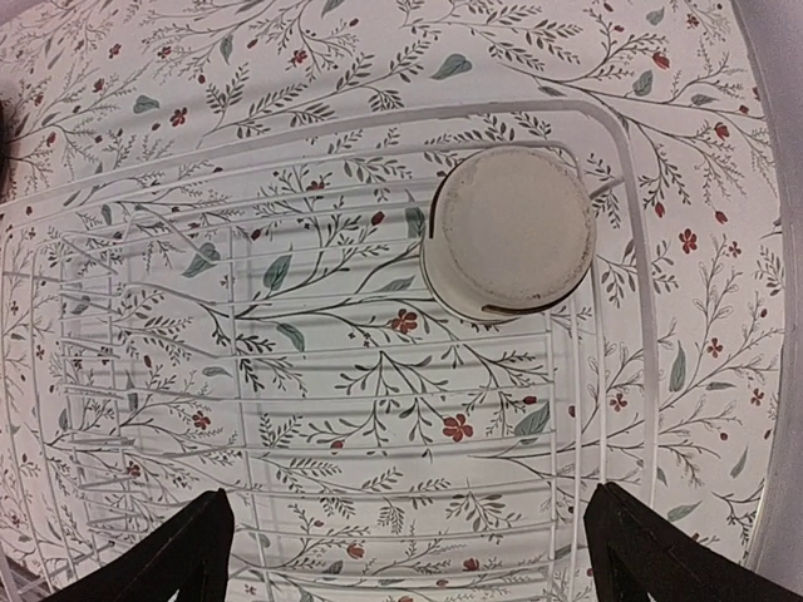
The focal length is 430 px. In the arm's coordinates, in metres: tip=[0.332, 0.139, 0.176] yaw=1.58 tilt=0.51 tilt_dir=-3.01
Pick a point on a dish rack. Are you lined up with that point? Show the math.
Dish rack: at (403, 360)
Going straight down, the gripper lands at: (425, 399)
Error right in the picture ≈ -0.014 m
Error up in the picture ≈ 0.025 m
Picture right, in the arm's axes = (cos(yaw), sin(yaw)) = (cos(1.58), sin(1.58)) = (-0.009, 1.000)
Picture up, in the arm's axes = (-sin(yaw), cos(yaw)) = (-1.000, -0.009)
Move = error right · picture right + error up · picture up = -0.014 · (-0.009, 1.000) + 0.025 · (-1.000, -0.009) = (-0.025, -0.014) m
New position = tip + move = (0.332, 0.139) + (-0.025, -0.014) = (0.307, 0.125) m
Length of the move = √((-0.025)² + (-0.014)²) = 0.029 m
Lined up (within 0.02 m)? 0.029 ≥ 0.02, so no
